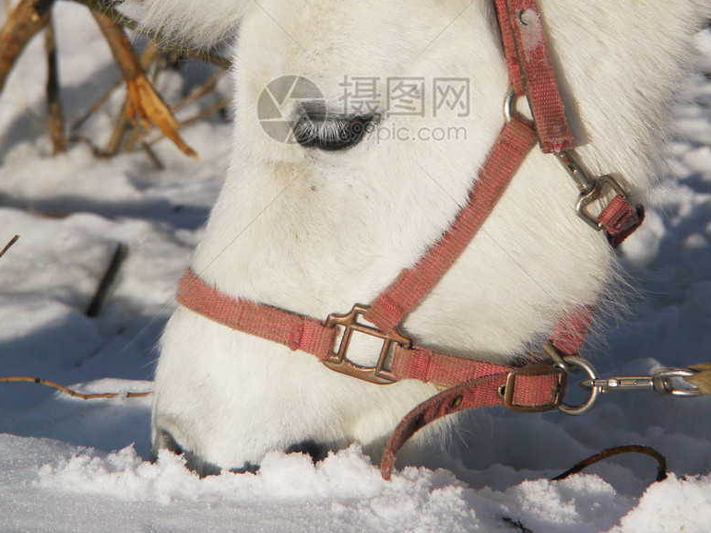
The true width of the halter buckle at (371,332) is 3.8 cm.
The physical length of the halter buckle at (371,332) comes to roughly 6.1 cm.
The camera is separated from the halter buckle at (371,332) by 70.7 cm.
